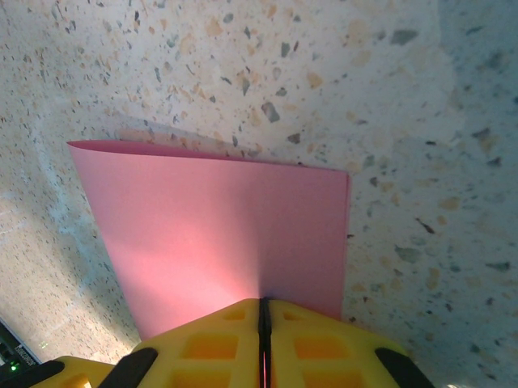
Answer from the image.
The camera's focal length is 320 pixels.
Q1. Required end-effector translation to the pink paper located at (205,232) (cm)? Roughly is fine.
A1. left: 2, up: 2 and forward: 1

